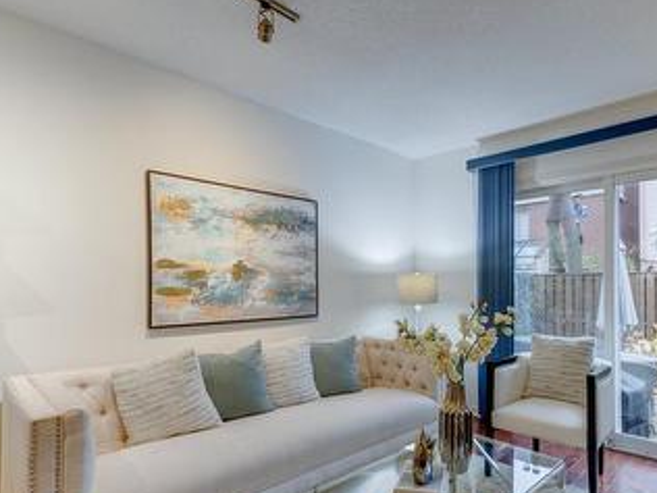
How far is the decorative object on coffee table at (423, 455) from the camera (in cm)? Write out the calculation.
Edges: (423, 431), (422, 485)
Actual size ≈ 22.7 cm
Apparent size = √((423 − 422)² + (485 − 431)²) = 54 px
Focal length ≈ 460 px
Distance from the camera = focal length × actual size / apparent size = 460 × 22.7 / 54 = 193.4 cm
